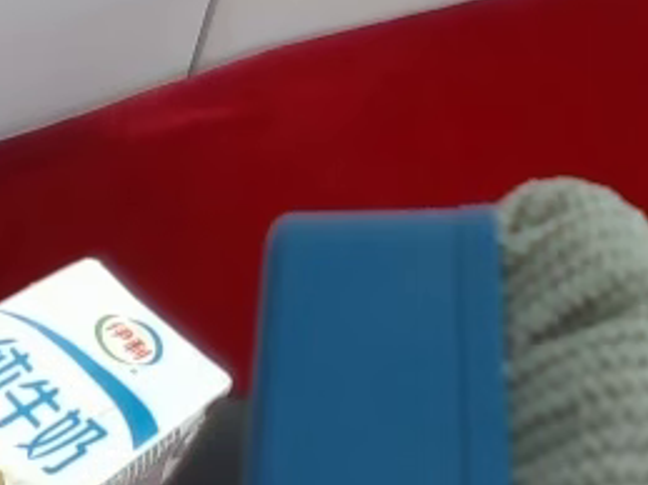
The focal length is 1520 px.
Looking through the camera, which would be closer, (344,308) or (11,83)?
(344,308)

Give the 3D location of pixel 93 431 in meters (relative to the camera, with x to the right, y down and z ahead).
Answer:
(-0.064, 0.052, 0.434)

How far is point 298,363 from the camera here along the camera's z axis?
8.9cm

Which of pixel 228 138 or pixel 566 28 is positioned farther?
pixel 566 28

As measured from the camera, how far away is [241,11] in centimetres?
60.9

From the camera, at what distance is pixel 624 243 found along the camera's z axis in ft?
0.31

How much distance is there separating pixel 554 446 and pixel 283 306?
0.059 feet

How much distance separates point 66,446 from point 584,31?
37.5cm

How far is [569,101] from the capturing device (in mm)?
670

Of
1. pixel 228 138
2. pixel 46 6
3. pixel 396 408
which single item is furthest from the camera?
pixel 228 138

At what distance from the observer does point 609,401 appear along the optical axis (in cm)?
8.7

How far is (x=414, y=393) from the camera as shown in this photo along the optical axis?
0.09 metres

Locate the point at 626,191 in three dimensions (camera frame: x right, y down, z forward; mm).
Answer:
(128, -22, 640)

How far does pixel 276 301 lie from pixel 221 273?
1.473 feet

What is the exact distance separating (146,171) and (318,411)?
48.2cm

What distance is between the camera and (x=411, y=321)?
9.0 cm

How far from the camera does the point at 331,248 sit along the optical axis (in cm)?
9.5

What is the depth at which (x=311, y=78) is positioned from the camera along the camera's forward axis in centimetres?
62.6

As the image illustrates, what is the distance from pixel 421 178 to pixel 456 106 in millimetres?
52

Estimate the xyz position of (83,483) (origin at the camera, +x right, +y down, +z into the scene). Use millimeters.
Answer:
(-64, 65, 421)

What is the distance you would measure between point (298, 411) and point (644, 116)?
61.4 cm

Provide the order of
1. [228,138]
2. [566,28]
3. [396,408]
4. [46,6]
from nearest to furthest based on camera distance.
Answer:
[396,408], [46,6], [228,138], [566,28]
